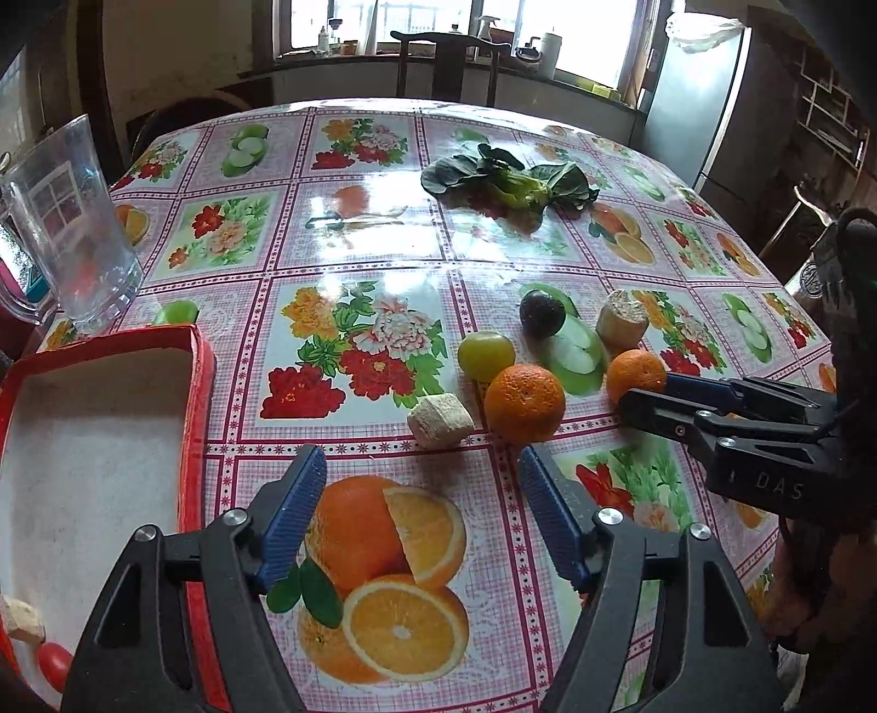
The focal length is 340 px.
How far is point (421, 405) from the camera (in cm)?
13.5
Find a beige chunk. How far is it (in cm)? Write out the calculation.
Pixel: (439, 422)
Endpoints: (413, 433), (464, 407)
Size in pixels = √((464 − 413)² + (433 − 407)²) = 57 px
Real size ≈ 2.3 cm
Distance from the camera = focal length × real size / size in pixels = 340 × 2.3 / 57 = 13.7 cm
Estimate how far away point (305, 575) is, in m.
0.107
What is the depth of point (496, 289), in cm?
21.2
